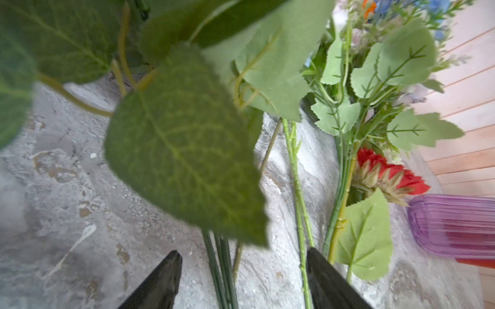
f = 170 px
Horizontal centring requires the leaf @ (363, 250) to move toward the left.
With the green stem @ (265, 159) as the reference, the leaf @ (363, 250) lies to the right in the picture.
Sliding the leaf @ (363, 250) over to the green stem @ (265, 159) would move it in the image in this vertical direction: up.
